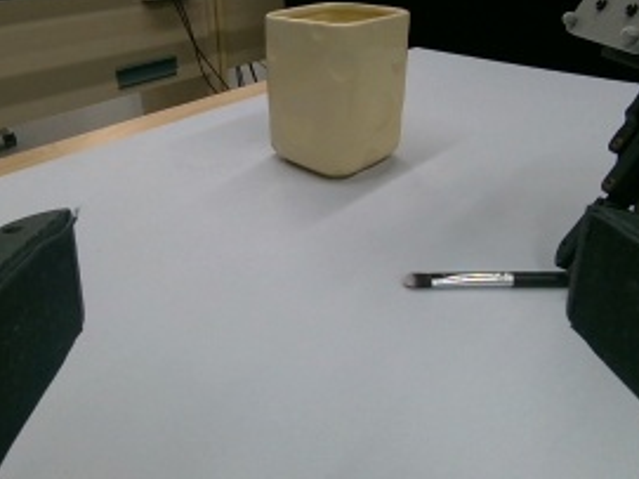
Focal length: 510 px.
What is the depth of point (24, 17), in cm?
132.6
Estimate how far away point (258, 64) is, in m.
1.978
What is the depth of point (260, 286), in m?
0.267
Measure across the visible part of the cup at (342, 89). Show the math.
Real size ~ 9.8 cm
Edges: (267, 89), (404, 89)
Apparent size = 404 - 267 = 137 px
